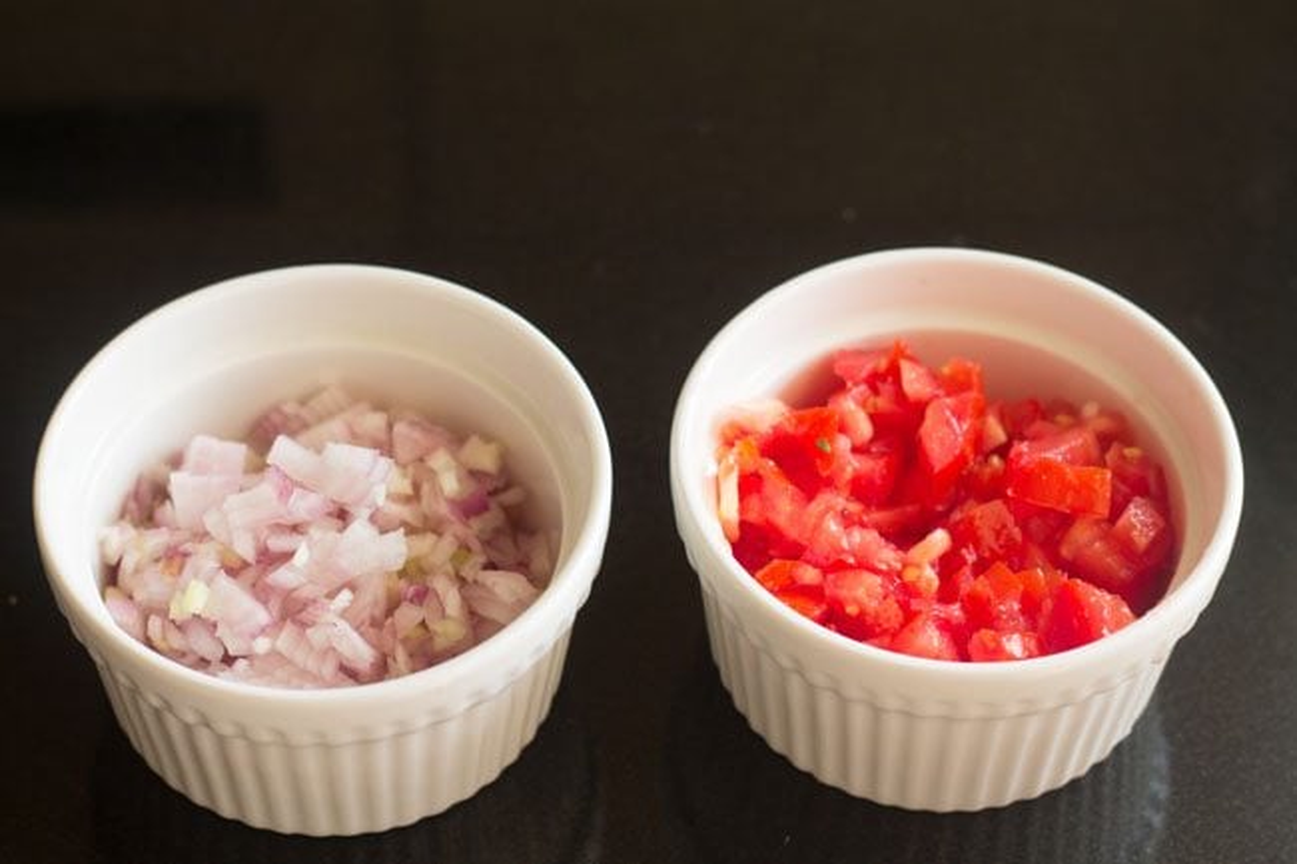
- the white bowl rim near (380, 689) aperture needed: 8.6 cm.
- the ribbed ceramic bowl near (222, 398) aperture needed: 9.0 cm.
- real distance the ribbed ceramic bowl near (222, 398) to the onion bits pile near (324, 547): 4.2 cm.
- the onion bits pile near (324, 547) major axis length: 7.0 cm.
